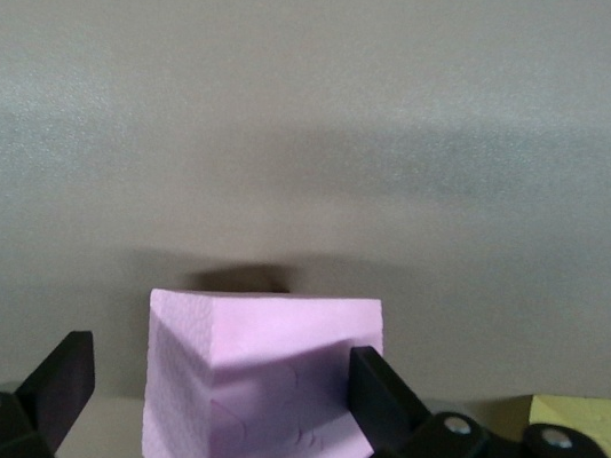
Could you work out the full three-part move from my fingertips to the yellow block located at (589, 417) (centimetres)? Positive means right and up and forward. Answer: +16.3, -4.3, +3.2
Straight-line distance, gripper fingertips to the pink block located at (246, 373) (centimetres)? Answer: 3.7
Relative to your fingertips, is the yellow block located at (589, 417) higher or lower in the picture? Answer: lower
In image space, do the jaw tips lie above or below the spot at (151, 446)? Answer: above
